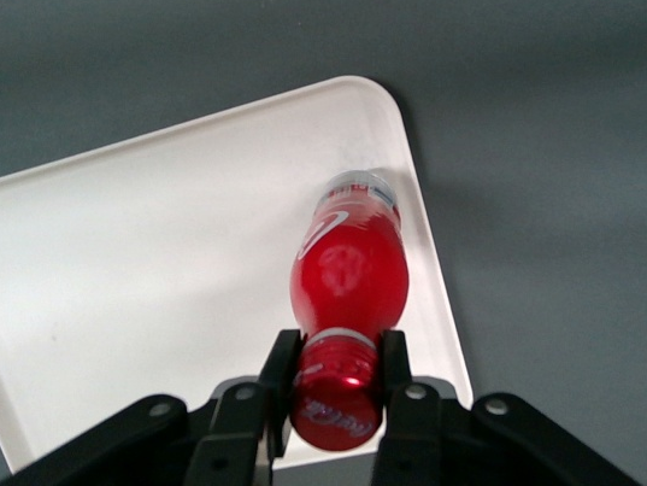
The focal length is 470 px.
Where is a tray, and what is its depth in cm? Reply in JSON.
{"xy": [133, 259], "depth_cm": 33.9}
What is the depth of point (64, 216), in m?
0.337
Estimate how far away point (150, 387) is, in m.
0.356
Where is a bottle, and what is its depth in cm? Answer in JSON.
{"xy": [350, 280], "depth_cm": 17.0}
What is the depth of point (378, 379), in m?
0.132
